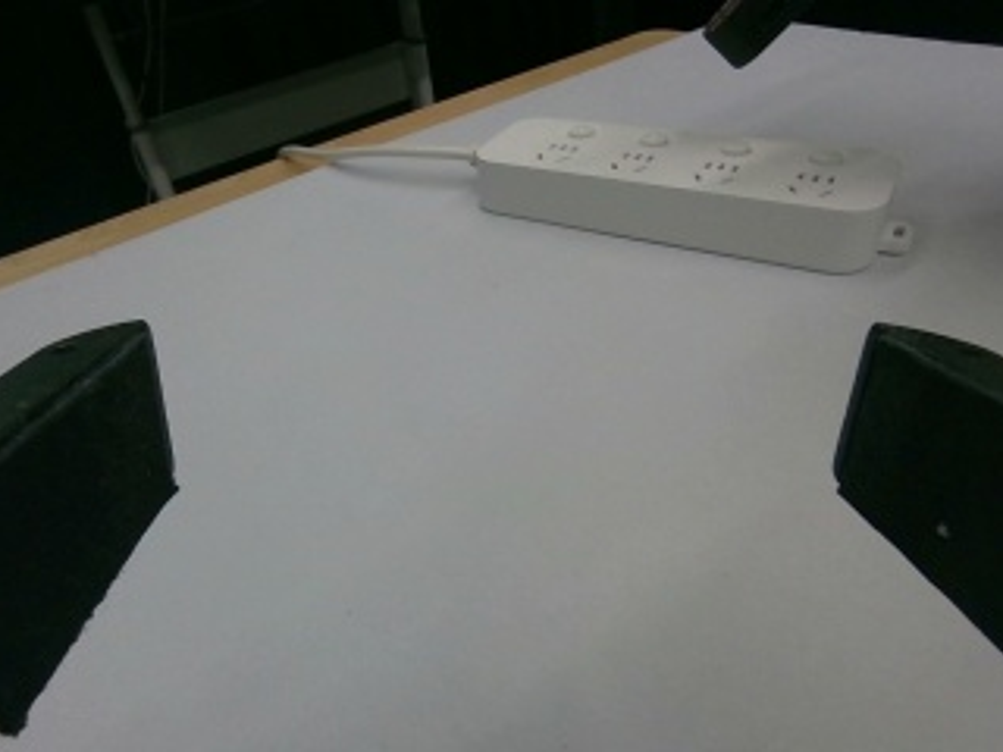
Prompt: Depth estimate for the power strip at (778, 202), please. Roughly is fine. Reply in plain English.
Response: From the lens, the power strip at (778, 202) is about 12 in away.

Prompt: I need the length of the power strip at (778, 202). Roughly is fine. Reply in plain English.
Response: Measured along its longest side, the power strip at (778, 202) is about 8 in.

